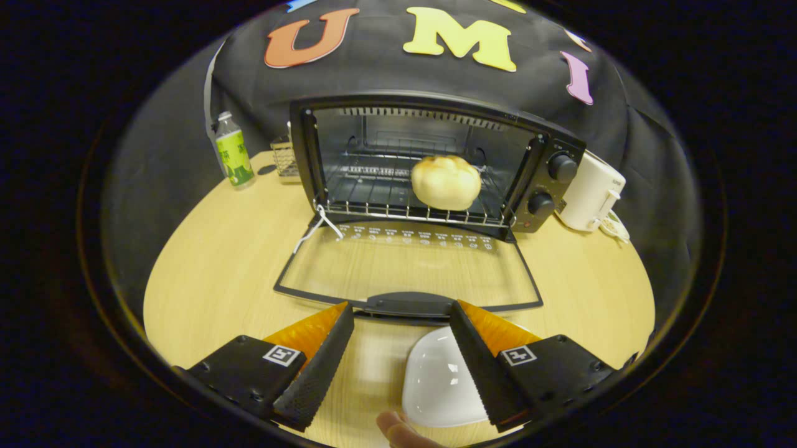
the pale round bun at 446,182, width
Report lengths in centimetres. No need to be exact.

7 centimetres

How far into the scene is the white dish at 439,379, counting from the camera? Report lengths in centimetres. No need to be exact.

13 centimetres

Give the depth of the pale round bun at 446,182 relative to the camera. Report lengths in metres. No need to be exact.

0.18 metres

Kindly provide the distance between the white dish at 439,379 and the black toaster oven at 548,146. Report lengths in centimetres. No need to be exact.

28 centimetres

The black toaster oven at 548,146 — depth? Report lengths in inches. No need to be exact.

6 inches

